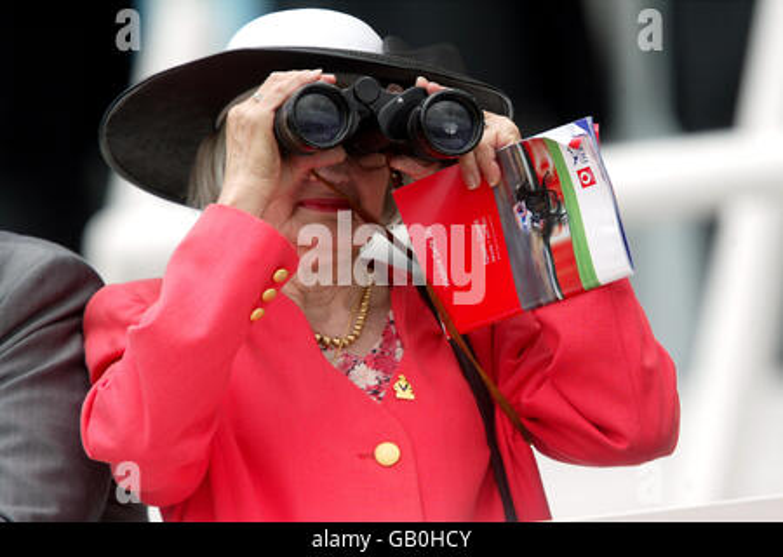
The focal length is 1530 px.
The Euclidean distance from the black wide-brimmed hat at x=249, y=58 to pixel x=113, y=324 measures 1 ft.
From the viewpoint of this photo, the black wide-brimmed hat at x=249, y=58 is 5 ft away.
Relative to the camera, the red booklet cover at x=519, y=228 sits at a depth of 5 ft.
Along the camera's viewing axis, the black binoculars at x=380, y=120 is 5 ft out.
